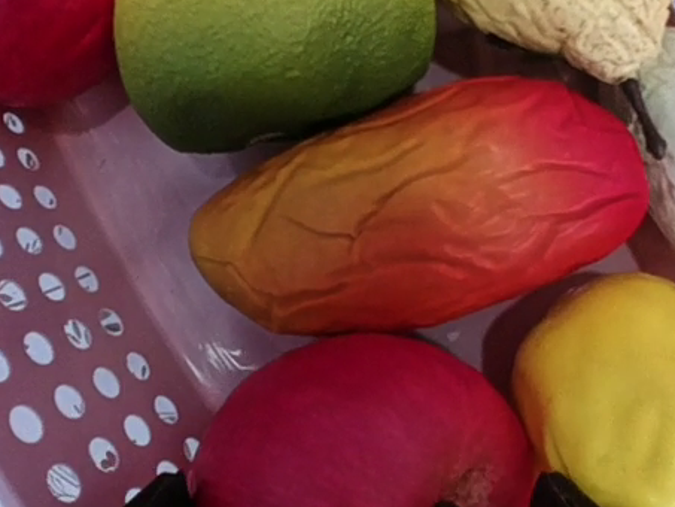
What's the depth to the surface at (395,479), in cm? Approximately 7.8 cm.
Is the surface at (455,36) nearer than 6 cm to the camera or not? No.
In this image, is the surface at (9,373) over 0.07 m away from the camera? Yes.
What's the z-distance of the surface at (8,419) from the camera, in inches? Approximately 3.6 in.
